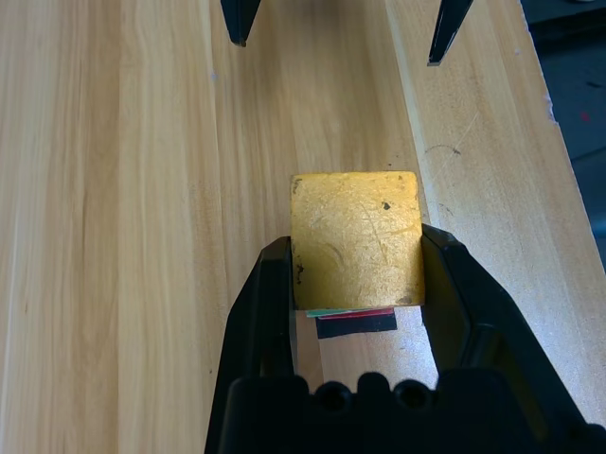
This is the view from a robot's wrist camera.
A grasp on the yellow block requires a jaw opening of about 3.8 cm.
